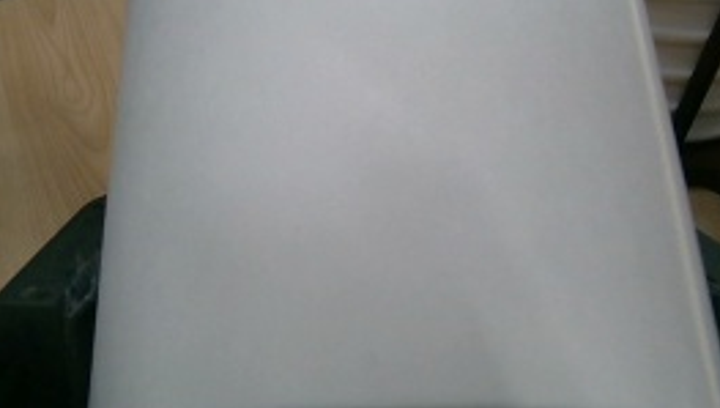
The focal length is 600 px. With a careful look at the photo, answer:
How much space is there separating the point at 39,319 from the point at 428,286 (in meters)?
0.045

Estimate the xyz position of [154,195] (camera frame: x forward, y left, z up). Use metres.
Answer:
(0.067, 0.024, 0.001)

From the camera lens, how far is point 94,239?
79 millimetres

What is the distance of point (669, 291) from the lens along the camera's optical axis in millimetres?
67

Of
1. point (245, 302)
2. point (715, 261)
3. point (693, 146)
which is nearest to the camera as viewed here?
point (245, 302)

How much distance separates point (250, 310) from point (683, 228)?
0.166 feet

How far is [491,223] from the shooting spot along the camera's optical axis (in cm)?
6.2

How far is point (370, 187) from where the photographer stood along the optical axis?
0.202ft

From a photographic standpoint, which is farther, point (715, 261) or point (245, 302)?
point (715, 261)

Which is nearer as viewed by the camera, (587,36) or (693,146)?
(587,36)

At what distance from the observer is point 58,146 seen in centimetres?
28.5

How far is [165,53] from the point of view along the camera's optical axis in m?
0.071

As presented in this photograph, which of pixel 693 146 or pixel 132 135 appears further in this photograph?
pixel 693 146

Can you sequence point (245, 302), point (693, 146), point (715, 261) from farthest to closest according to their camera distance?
point (693, 146), point (715, 261), point (245, 302)

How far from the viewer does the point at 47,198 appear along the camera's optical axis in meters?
0.259

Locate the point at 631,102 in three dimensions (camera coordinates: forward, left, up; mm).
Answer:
(71, -31, 12)

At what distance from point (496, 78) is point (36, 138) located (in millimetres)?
288

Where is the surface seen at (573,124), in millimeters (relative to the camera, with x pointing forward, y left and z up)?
(67, -23, 9)

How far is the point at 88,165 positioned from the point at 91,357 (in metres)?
0.224

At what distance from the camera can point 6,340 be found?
68 millimetres

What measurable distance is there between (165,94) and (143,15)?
1.4 centimetres

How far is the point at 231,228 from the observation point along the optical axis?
6.2 centimetres
